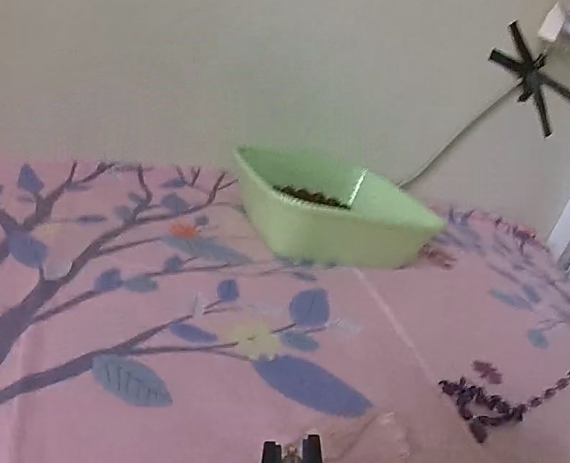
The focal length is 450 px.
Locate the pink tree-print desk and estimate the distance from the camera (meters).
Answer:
[71, 431], 0.162 meters

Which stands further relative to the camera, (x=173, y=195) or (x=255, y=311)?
(x=173, y=195)

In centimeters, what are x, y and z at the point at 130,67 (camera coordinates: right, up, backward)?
(-14.4, 16.4, -39.1)

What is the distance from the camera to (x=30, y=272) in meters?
0.253

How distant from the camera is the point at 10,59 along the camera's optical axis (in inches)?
13.27

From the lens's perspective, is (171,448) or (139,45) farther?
(139,45)

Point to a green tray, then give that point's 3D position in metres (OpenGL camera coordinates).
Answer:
(339,221), at (0.042, 0.008, -0.341)

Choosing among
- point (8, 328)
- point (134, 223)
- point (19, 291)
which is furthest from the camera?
point (134, 223)

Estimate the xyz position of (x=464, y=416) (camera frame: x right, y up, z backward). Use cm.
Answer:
(11.2, -10.9, -24.0)

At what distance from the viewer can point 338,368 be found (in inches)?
9.87

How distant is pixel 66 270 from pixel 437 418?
250mm

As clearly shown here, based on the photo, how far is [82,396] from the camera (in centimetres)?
18.0

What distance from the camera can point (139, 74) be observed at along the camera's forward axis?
39.8 centimetres

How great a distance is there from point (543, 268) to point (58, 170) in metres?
0.642

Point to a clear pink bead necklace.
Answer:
[372, 445]

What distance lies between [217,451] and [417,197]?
1.599ft

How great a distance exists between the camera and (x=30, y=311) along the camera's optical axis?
8.72 inches

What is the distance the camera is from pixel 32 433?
15.4 centimetres

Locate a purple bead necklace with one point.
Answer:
[487,406]

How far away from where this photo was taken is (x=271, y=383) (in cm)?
22.4

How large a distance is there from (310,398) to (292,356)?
3.3 cm
